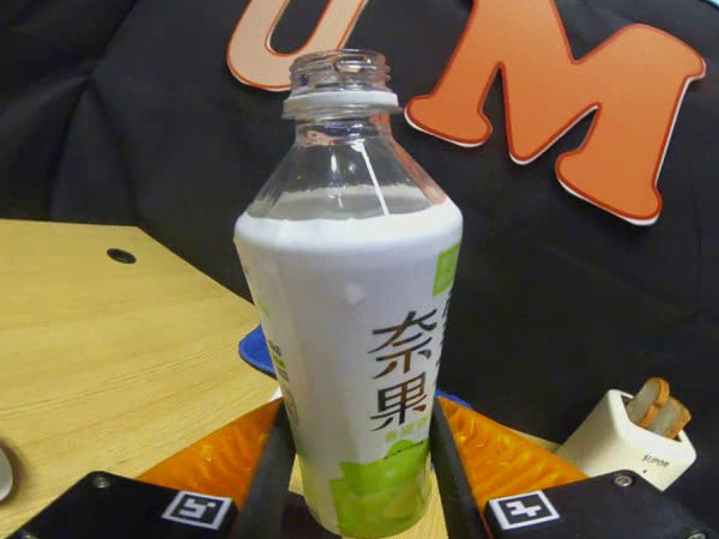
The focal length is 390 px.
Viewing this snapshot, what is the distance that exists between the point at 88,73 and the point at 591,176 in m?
1.008

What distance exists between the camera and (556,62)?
0.360 meters

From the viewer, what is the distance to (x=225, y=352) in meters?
0.447

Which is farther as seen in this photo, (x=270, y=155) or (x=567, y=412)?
(x=270, y=155)

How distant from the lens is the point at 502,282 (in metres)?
0.440

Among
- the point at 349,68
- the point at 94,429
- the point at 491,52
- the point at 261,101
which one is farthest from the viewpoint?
the point at 261,101

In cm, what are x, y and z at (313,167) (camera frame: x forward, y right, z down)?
(8.3, -1.0, -2.6)

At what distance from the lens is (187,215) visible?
0.622 metres

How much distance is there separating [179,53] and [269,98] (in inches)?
11.41

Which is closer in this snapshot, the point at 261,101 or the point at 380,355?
the point at 380,355

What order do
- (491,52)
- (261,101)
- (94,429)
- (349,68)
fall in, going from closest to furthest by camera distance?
(349,68)
(94,429)
(491,52)
(261,101)

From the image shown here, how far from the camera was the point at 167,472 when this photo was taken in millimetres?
88

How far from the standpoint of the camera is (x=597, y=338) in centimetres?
40.4

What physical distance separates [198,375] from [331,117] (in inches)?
15.05

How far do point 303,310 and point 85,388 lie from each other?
1.085 ft

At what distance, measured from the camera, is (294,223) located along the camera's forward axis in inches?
3.02

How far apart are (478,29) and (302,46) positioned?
0.887 ft

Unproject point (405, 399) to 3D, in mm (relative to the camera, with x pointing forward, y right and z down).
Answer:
(94, 12, 39)

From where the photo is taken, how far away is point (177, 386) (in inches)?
13.57

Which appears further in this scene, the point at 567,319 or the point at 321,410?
the point at 567,319

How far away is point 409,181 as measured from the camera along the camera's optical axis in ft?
0.275

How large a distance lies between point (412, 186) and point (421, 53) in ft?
1.520

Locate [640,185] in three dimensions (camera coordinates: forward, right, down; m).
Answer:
(0.347, 0.326, -0.102)
